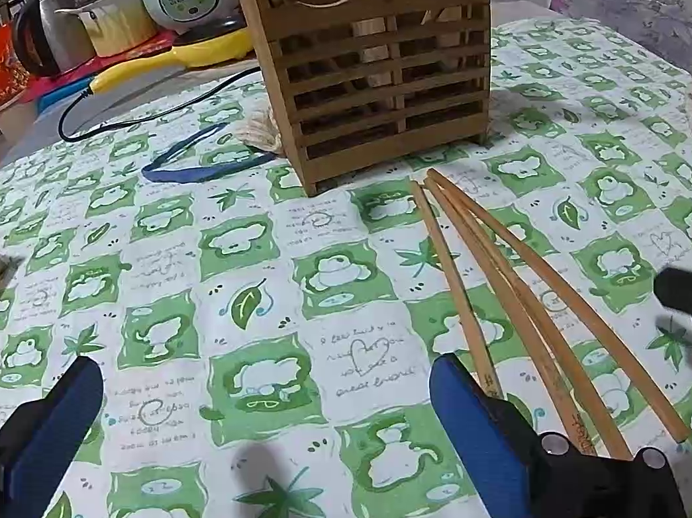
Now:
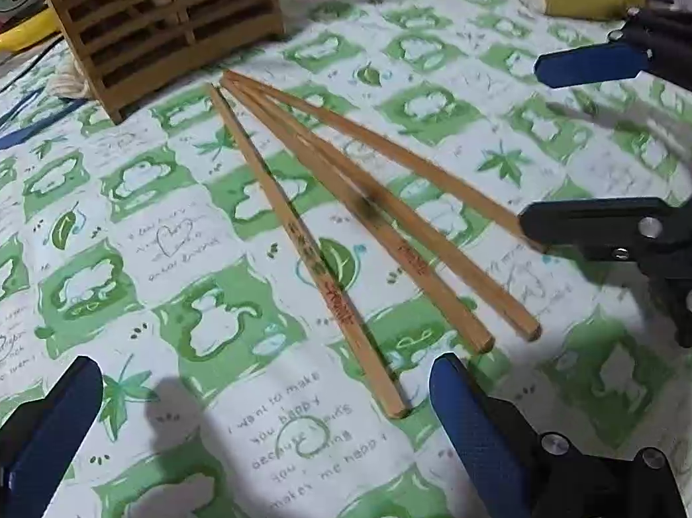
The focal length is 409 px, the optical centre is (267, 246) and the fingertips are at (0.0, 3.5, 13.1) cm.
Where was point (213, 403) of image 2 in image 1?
out of view
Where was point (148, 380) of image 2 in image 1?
[317, 497]
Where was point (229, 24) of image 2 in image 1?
[440, 119]
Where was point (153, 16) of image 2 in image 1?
[369, 96]
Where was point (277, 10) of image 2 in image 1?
[485, 113]
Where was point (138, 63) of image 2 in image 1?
[346, 141]
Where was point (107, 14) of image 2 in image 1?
[326, 84]
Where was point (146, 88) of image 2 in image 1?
[348, 168]
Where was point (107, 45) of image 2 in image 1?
[319, 116]
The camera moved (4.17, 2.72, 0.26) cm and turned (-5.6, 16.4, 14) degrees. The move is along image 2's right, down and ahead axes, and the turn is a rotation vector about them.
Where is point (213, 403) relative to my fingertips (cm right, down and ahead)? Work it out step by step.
Match in image 1: out of view, so can't triangulate
Estimated depth ≈ 12.3 cm
Right of the camera ≈ -1.7 cm
Down from the camera ≈ 5.0 cm
From the fingertips = (right, down, depth) - fingertips = (-1.7, 5.0, 12.3) - (0.0, 3.5, 13.1) = (-1.7, 1.5, -0.8) cm
Is that point where the fingertips would close? maybe
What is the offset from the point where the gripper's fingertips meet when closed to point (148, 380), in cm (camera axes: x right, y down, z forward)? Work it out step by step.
Match in image 1: (317, 497)
Lens distortion: too large to triangulate
Estimated depth ≈ 13.1 cm
Right of the camera ≈ -4.1 cm
Down from the camera ≈ 4.6 cm
From the fingertips = (right, down, depth) - fingertips = (-4.1, 4.6, 13.1) - (0.0, 3.5, 13.1) = (-4.1, 1.1, 0.0) cm
Is that point where the fingertips would close? maybe
